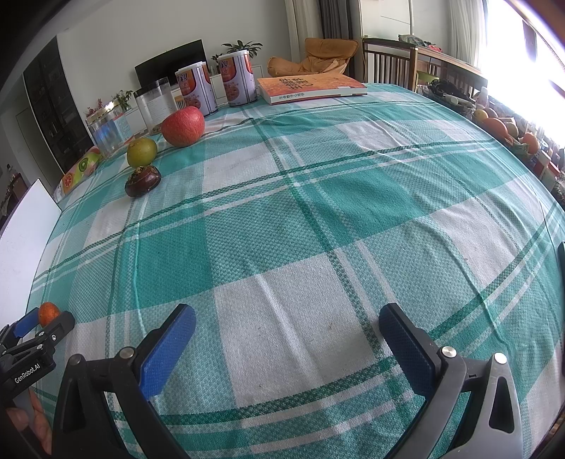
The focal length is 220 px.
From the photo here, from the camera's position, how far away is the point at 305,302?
4.74 inches

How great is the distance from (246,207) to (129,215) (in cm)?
14.4

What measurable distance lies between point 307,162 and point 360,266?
123 millimetres

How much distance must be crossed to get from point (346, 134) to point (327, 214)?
14.1 cm

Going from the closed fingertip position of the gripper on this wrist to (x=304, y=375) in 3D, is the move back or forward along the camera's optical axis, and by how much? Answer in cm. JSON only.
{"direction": "back", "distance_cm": 3.5}

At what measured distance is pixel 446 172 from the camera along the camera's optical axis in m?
0.178

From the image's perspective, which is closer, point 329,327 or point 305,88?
point 329,327

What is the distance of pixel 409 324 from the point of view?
0.263 ft

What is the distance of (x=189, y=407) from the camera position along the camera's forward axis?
8.4 cm

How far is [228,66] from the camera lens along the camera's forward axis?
303mm

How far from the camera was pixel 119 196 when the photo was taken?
227 mm

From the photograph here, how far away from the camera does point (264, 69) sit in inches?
77.35

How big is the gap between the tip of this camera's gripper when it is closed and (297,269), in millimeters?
21

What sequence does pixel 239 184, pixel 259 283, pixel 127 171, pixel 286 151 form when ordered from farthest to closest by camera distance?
pixel 127 171, pixel 286 151, pixel 239 184, pixel 259 283

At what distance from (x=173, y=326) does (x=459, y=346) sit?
154 millimetres

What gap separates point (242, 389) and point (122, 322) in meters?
0.103

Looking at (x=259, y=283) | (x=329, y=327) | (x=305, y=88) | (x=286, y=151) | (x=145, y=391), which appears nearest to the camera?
(x=145, y=391)

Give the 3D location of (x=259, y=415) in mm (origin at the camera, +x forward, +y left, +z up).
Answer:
(83, 13, -86)

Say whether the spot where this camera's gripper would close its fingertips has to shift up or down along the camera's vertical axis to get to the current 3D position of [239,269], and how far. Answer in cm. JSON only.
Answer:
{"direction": "up", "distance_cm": 1.9}

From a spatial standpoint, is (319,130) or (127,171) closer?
(319,130)

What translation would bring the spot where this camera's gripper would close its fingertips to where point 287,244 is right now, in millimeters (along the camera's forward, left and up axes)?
(17, 0, 35)

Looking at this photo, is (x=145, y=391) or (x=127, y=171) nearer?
(x=145, y=391)

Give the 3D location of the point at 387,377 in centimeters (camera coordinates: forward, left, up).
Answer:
(8.7, -5.2, -6.9)

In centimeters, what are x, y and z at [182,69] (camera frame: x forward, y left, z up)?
(28.1, 19.9, 33.2)

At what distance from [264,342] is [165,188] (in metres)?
0.201

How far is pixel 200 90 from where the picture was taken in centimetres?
32.0

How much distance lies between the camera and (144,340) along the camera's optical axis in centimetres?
7.0
